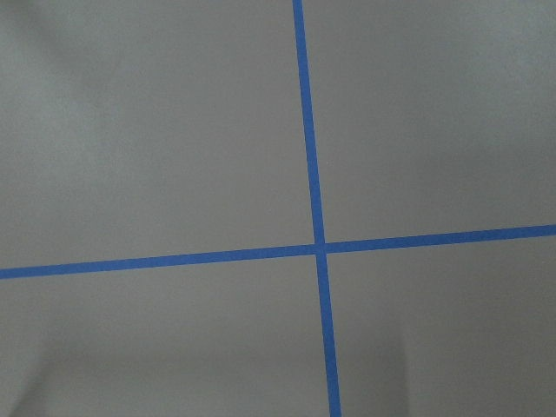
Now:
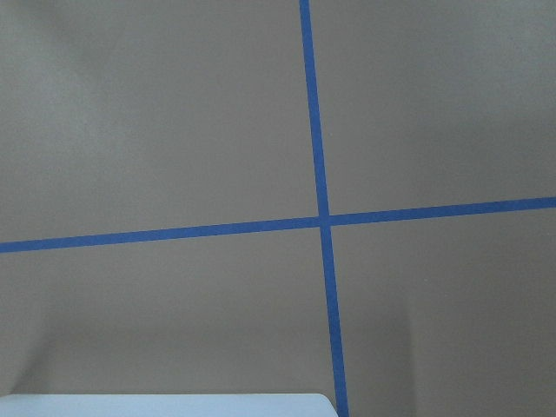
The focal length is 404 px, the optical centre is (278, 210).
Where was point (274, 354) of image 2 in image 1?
[270, 381]
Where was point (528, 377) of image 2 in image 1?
[522, 405]
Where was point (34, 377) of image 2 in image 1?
[33, 403]
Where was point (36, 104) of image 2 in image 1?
[36, 131]
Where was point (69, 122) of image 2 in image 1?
[68, 150]
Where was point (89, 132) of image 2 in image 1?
[88, 159]
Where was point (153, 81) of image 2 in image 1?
[151, 109]
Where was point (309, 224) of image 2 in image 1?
[305, 252]
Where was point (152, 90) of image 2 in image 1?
[150, 118]
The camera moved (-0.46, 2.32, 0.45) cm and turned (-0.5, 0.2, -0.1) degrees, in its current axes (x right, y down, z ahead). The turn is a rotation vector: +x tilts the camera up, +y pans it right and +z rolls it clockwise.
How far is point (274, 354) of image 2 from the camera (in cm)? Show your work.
Match in image 1: (270, 381)
Lens distortion: small
With the camera's turn undone = (270, 381) rotated by (0.5, -0.2, 0.1) degrees = (268, 377)
Parallax in y = 377 − 354 = 23 px
Pixels from centre = 377 − 210 = 167 px
Depth = (focal length × move down − pixels from centre × move ahead) ÷ parallax = (404 × 2.32 − 167 × 0.45) ÷ 23 = (937.28 − 75.15) ÷ 23 = 862.13 ÷ 23 = 37.5 cm
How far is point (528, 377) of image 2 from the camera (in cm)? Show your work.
Match in image 1: (522, 405)
Lens distortion: small
With the camera's turn undone = (522, 405) rotated by (0.5, -0.2, 0.1) degrees = (519, 401)
Parallax in y = 401 − 377 = 24 px
Pixels from centre = 401 − 210 = 191 px
Depth = (focal length × move down − pixels from centre × move ahead) ÷ parallax = (404 × 2.32 − 191 × 0.45) ÷ 24 = (937.28 − 85.95) ÷ 24 = 851.33 ÷ 24 = 35.5 cm
